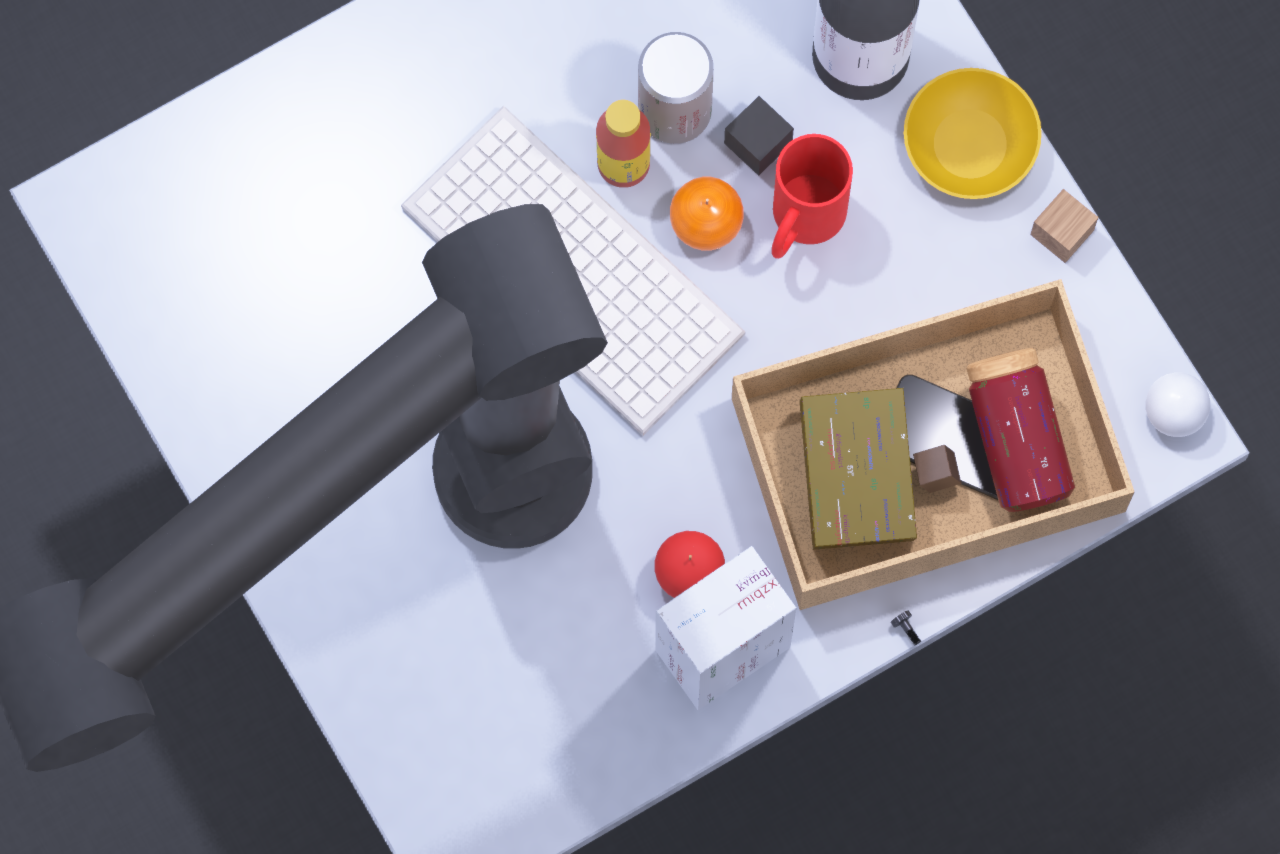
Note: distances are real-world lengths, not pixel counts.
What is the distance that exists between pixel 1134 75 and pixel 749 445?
953 mm

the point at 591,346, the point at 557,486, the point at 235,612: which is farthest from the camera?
the point at 235,612

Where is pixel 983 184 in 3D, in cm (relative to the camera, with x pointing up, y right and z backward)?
(21.6, 30.6, -400.6)

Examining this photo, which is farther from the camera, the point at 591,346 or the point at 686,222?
the point at 686,222

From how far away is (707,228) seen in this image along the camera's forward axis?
12.962 feet

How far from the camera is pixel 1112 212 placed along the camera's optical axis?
4658 millimetres

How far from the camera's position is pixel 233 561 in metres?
3.436

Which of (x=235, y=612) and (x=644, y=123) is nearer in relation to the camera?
(x=644, y=123)

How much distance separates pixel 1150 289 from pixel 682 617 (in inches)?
41.63

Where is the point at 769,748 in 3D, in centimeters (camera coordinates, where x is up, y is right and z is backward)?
(-32.3, 13.0, -451.9)

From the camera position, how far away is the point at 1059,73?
15.407ft

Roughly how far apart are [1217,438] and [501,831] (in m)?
0.719

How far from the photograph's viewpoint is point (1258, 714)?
178.22 inches

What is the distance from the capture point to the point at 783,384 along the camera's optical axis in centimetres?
395.4

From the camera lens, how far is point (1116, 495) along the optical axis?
12.694 ft

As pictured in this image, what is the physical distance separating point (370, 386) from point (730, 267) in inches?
25.61

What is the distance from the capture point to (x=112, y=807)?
4.505 meters
